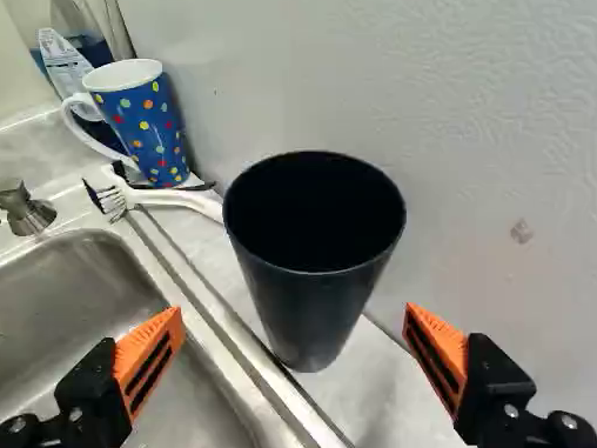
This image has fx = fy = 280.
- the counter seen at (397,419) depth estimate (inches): 8.3
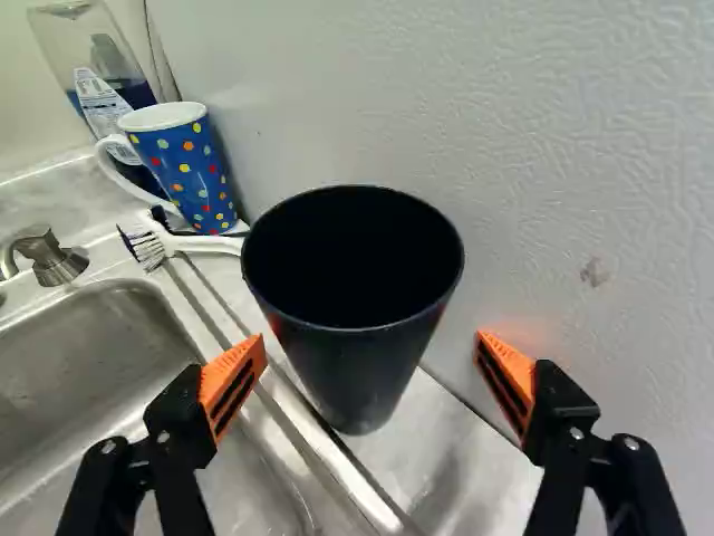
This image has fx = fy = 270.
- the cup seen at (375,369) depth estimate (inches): 4.1
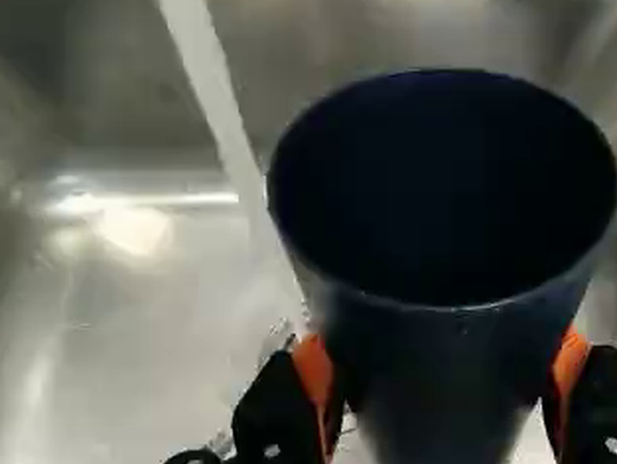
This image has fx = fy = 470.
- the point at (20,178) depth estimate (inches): 17.5
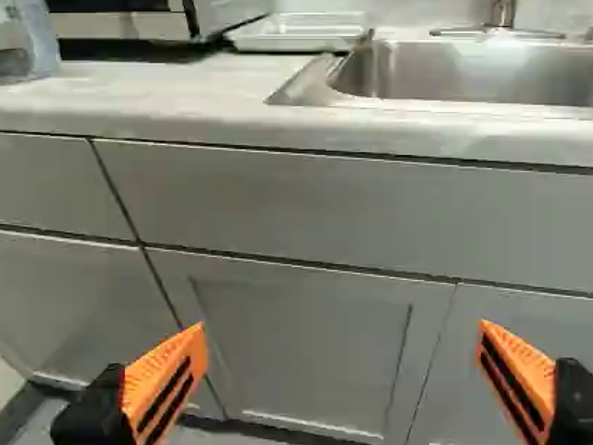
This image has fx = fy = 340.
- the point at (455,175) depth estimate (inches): 13.1
